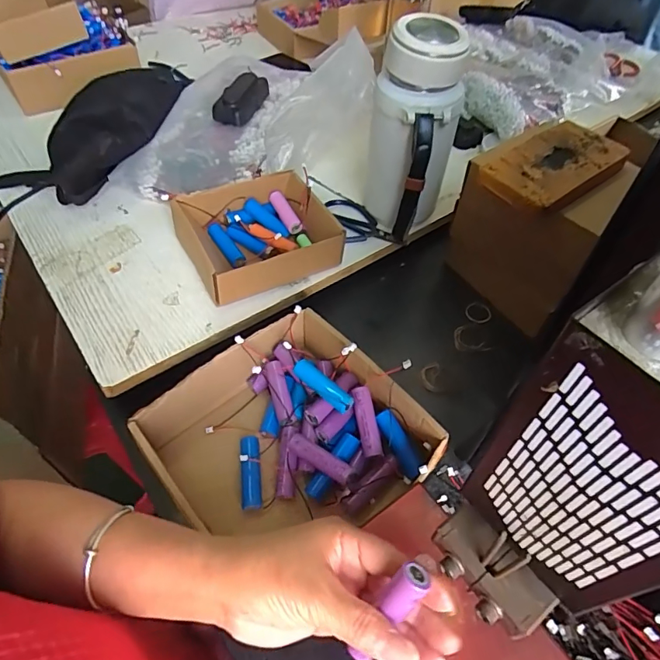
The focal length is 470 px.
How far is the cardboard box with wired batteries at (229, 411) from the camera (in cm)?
43.2
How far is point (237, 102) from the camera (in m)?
0.65
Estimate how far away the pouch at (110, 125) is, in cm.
62.1
